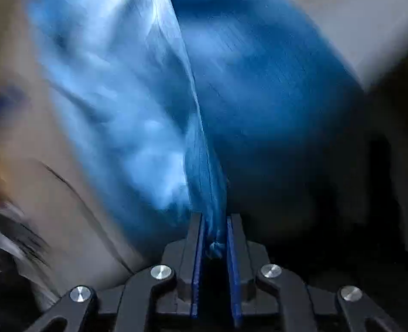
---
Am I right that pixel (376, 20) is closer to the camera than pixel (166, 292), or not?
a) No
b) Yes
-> a)
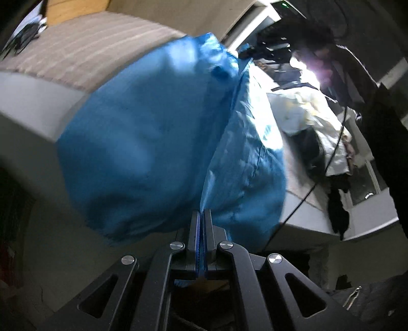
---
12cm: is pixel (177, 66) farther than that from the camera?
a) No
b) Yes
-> b)
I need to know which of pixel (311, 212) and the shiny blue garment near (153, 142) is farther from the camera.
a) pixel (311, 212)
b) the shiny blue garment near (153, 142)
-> a)
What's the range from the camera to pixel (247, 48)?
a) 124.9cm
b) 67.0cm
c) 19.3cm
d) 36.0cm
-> c)
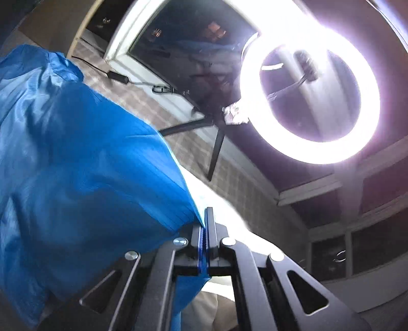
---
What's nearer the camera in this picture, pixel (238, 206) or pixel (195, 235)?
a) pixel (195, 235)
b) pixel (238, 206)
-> a)
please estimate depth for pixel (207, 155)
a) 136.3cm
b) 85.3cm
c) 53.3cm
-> c)
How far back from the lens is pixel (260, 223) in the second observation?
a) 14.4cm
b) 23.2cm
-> a)
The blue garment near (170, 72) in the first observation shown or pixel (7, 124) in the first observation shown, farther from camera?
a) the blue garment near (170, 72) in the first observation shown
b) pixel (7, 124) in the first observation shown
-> b)
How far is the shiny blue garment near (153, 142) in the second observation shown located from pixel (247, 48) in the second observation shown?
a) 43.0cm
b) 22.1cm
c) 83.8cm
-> b)
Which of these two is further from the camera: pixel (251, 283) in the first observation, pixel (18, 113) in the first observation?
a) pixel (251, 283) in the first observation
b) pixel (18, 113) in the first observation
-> b)
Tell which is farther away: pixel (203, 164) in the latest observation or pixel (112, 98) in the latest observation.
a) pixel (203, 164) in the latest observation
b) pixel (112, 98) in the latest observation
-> a)
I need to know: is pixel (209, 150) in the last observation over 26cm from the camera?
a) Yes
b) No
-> a)
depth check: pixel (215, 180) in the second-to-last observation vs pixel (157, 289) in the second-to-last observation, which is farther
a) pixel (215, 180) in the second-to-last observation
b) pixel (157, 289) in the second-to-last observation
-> a)
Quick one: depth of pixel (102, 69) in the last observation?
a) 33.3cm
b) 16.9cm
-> a)
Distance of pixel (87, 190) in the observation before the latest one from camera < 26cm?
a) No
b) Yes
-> b)
